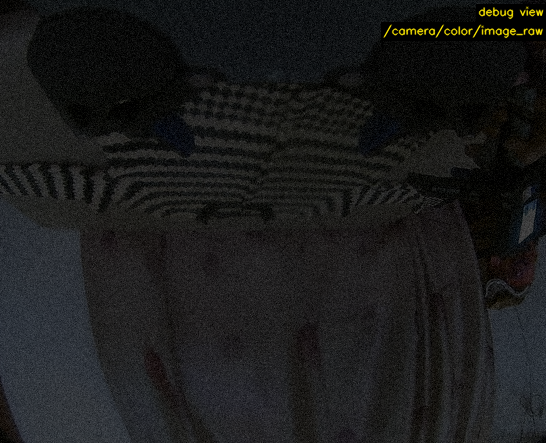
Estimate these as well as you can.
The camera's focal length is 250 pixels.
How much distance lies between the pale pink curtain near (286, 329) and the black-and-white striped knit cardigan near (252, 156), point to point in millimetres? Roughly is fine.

497 millimetres

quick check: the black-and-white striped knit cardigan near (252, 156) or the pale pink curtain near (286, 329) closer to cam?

the black-and-white striped knit cardigan

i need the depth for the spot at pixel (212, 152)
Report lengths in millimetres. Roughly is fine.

327 millimetres

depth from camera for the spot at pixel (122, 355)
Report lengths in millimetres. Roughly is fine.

487 millimetres

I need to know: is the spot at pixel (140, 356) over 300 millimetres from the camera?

yes

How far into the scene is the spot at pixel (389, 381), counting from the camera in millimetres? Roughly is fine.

650 millimetres

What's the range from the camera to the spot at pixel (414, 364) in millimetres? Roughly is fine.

668 millimetres

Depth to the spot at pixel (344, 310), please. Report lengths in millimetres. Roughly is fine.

739 millimetres

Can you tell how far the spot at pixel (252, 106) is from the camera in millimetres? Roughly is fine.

253 millimetres

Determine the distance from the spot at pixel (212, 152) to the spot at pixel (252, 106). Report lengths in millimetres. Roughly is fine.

99 millimetres

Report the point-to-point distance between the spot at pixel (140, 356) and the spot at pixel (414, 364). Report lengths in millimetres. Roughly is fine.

869 millimetres

